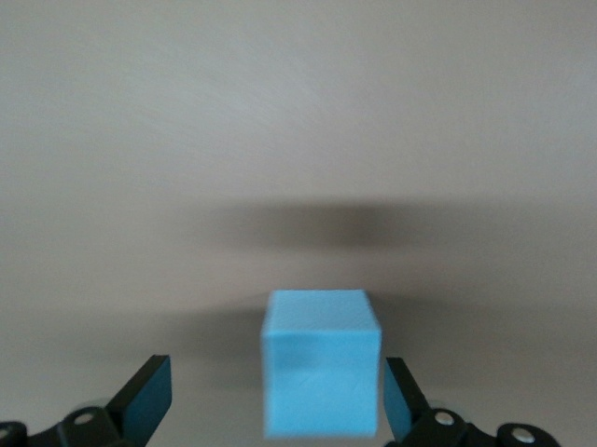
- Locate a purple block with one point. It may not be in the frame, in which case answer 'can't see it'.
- can't see it
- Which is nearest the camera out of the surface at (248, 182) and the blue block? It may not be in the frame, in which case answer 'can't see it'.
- Closer: the blue block
